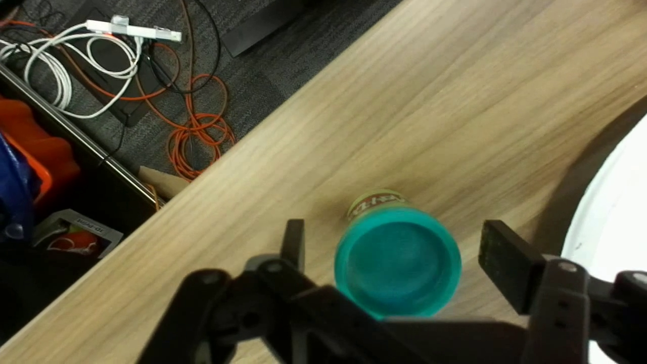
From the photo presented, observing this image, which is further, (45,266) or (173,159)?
(173,159)

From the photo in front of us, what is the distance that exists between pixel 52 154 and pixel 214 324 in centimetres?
124.9

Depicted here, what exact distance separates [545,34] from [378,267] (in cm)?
13.4

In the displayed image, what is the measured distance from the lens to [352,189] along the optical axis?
19.8 cm

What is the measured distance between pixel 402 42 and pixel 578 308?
13.3cm

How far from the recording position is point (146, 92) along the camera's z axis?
1.273 meters

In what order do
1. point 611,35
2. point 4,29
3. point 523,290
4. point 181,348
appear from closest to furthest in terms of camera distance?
point 181,348
point 523,290
point 611,35
point 4,29

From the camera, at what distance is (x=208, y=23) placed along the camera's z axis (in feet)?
3.950

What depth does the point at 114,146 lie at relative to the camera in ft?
4.361

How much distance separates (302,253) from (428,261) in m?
0.054

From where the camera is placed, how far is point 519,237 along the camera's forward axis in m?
0.140

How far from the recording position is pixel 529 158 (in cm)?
19.1

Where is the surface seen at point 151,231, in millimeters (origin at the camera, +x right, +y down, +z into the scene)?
(-96, 26, 206)

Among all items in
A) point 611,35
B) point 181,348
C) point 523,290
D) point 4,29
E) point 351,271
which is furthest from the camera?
point 4,29

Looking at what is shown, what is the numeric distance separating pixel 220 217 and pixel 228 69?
1.147 m

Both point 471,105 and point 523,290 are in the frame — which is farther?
point 471,105

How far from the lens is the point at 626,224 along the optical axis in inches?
7.71

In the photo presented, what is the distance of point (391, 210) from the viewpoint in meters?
0.145

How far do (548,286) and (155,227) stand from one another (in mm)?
187

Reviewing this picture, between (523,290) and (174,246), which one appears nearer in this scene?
(523,290)

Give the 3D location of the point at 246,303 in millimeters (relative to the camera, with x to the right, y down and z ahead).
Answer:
(-23, 36, 111)

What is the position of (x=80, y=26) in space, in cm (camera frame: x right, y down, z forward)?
(-79.7, -51.5, 120.7)

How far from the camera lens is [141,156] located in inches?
52.73
